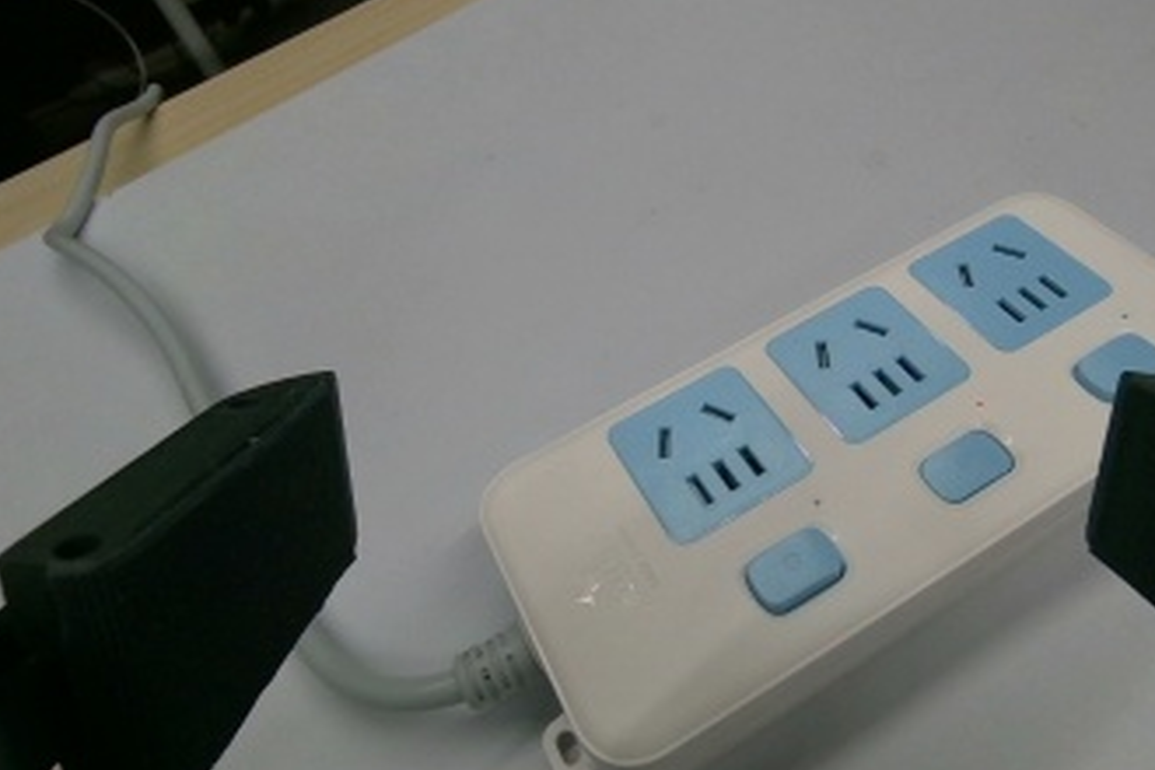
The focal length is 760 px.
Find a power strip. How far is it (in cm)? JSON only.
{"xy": [869, 477], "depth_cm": 15.6}
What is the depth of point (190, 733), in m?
0.07
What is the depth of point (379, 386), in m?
0.23
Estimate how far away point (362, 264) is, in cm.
26.1
